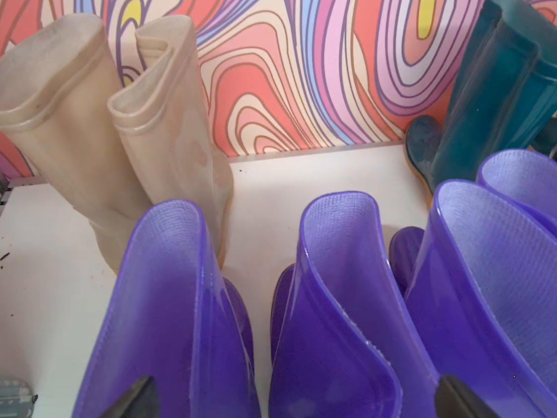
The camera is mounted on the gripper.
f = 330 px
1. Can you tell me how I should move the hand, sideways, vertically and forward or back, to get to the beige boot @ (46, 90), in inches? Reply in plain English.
You'd move 7.6 inches to the left, 1.9 inches up and 8.1 inches forward.
